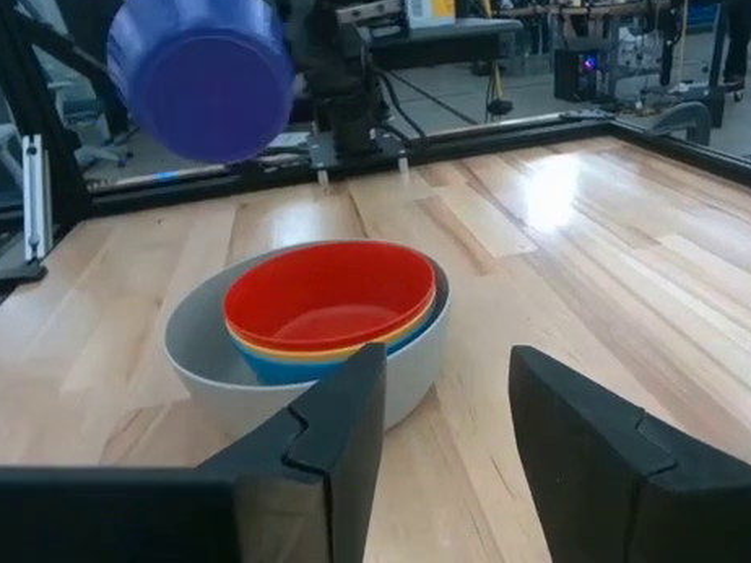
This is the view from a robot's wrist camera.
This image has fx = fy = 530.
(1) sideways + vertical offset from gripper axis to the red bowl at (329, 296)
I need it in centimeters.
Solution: You'd move 6.2 centimeters left and 7.8 centimeters down.
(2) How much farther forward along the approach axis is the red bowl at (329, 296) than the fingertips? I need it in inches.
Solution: Looks like 8.5 inches.
